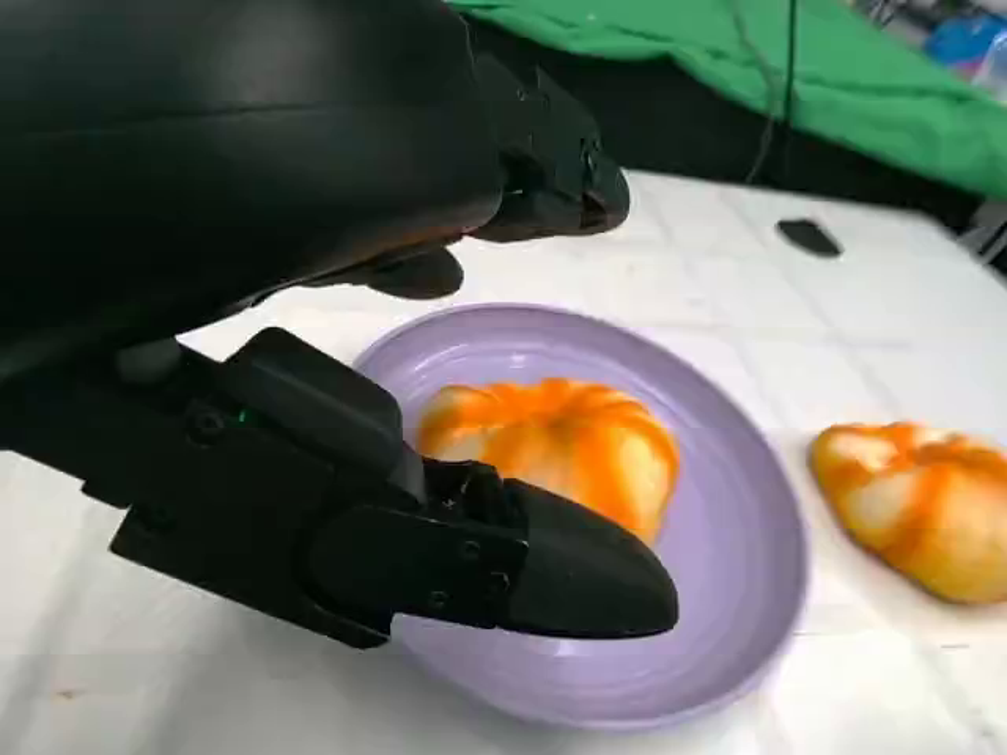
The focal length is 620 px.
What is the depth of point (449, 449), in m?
0.23
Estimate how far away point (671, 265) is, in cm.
43.6
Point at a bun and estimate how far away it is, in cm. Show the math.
Pixel: (557, 449)
Opposite edges: (440, 390), (674, 484)
Size in pixels = √((674 − 440)² + (484 − 390)²) = 252 px
True size ≈ 9.7 cm
Distance = focal length × true size / size in pixels = 620 × 9.7 / 252 = 23.9 cm
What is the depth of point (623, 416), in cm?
23.9
